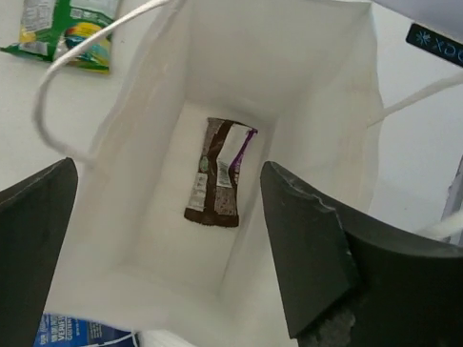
Counting only the direction the gripper points, the packet at x=72, y=0 is ahead of the jaw tips by 33 centimetres.
Moving straight along its axis, the tool tip reaches the level of the paper bag at x=282, y=64 after 15 centimetres.
In this image, the packet at x=72, y=0 sits on the gripper's left.
